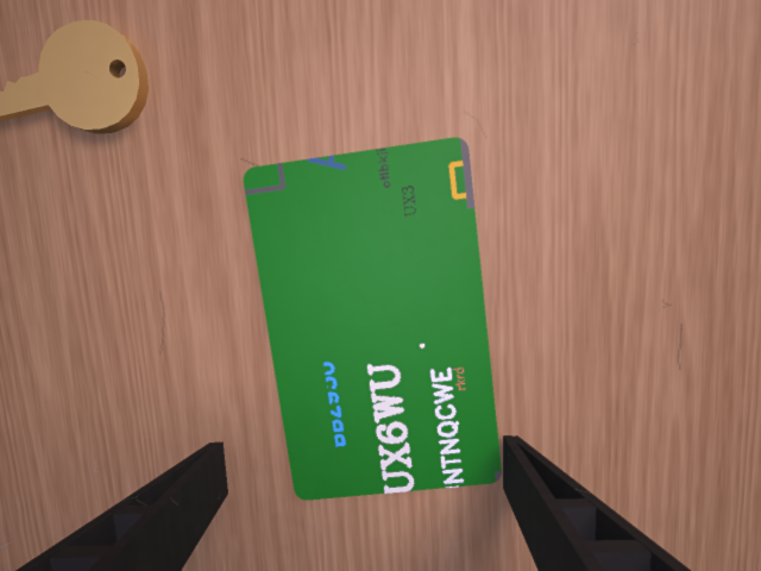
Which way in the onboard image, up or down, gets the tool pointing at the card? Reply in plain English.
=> Nudge it up.
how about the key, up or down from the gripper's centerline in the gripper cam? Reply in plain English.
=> That's a move up.
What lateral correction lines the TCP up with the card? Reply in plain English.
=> 0.004 m right.
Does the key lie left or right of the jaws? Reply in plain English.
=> Left!
